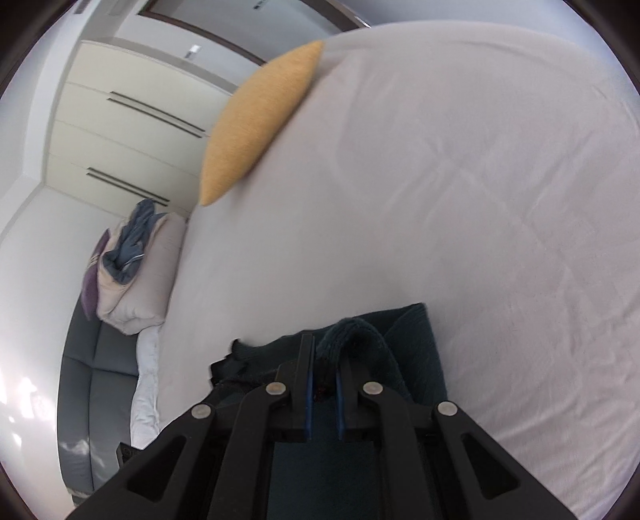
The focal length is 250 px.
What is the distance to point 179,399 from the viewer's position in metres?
0.50

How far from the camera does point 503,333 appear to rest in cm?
9.7

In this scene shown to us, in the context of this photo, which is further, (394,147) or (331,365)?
(394,147)

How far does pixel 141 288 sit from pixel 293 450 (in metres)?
1.12

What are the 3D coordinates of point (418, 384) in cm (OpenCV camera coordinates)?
(4.8, 5.5, 10.8)

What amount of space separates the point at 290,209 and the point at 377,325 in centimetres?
21.6

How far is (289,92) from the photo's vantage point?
37.7 cm

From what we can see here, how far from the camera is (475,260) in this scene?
12.0 centimetres

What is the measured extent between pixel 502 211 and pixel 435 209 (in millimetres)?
48

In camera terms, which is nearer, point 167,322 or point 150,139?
point 167,322

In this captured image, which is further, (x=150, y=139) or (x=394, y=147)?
(x=150, y=139)

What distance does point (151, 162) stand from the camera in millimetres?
1495

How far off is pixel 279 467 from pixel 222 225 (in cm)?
53.2

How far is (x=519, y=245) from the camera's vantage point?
0.329 feet

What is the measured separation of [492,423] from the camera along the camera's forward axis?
0.08 m

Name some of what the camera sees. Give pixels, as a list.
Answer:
- grey sofa [92, 380]

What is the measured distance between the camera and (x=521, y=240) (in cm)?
10.0

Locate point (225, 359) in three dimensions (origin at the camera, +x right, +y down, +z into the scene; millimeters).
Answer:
(-128, 112, 293)
